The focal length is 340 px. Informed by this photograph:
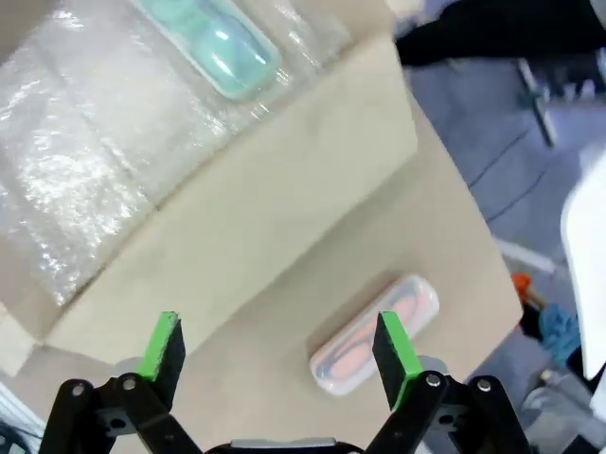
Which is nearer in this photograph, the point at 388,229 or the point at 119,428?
the point at 119,428

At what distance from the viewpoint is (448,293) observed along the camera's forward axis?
39.4 cm

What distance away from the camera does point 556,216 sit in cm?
158.5

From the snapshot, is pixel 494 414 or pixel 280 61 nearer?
pixel 494 414

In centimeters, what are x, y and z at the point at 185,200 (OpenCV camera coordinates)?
(-7.4, -2.1, 20.6)

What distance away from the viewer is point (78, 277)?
0.27 meters

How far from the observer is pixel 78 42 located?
0.23 metres

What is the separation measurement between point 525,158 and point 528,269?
23.97 inches

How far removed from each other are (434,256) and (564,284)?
2076 mm

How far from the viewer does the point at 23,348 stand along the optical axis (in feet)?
0.64

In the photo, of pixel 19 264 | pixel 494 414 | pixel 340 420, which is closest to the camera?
pixel 494 414

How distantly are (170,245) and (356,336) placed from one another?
23.6cm

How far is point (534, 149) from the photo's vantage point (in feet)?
4.77

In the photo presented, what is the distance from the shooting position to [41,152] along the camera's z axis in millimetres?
247

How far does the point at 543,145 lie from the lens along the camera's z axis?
1464mm

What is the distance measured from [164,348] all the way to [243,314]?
0.23 meters

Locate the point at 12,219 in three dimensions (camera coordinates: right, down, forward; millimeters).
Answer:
(-276, -13, 241)
